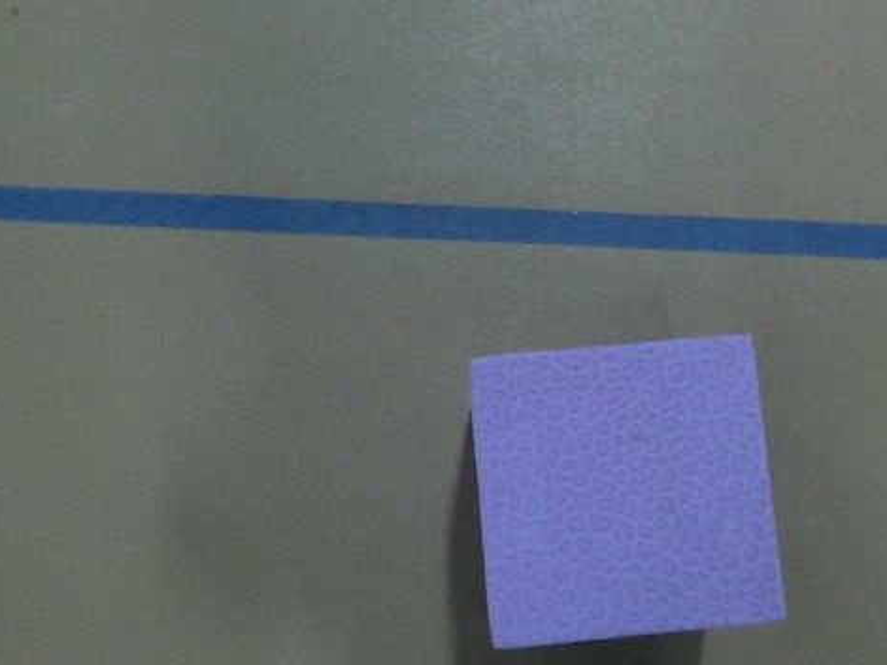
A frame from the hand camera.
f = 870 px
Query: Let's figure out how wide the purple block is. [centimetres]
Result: 6.0
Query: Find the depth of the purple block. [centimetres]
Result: 18.3
